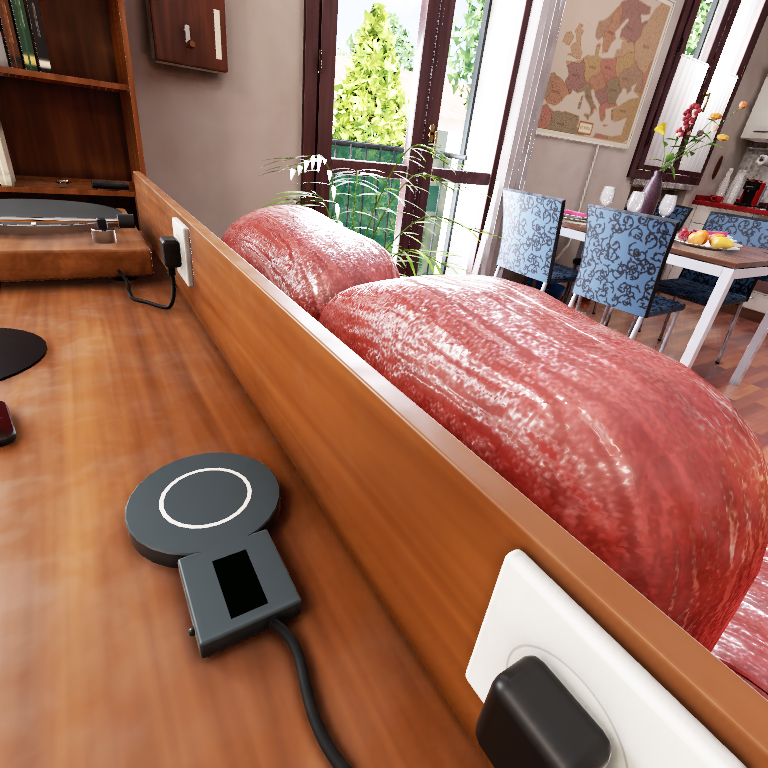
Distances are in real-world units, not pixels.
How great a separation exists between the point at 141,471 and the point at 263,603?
180 millimetres

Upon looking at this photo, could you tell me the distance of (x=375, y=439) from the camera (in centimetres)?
26.2

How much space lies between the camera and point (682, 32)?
3.055 m

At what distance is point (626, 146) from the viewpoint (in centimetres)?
329.2

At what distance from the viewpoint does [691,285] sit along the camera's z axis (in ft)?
9.079

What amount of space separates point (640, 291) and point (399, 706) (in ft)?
7.578

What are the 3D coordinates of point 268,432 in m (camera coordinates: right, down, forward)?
(-0.115, 0.048, 0.444)

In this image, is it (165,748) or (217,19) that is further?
(217,19)

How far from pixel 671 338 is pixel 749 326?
3.704 ft

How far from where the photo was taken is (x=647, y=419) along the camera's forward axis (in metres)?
0.301

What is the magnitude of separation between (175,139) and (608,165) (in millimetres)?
2972

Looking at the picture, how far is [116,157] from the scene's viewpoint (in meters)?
1.749

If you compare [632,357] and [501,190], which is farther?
[501,190]

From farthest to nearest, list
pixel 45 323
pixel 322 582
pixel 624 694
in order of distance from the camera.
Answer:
pixel 45 323 > pixel 322 582 > pixel 624 694

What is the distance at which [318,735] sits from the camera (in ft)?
0.720

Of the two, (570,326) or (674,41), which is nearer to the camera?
(570,326)

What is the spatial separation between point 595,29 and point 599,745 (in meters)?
3.593

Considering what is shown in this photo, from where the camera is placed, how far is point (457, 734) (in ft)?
0.759

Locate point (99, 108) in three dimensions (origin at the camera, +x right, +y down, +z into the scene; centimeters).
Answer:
(-105.7, -102.3, 165.8)

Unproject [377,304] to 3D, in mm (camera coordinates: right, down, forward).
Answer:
(-7, -86, 482)

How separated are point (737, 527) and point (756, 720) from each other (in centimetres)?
22.8

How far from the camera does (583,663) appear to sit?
0.147 metres

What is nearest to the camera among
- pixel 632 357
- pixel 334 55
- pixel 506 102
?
pixel 632 357
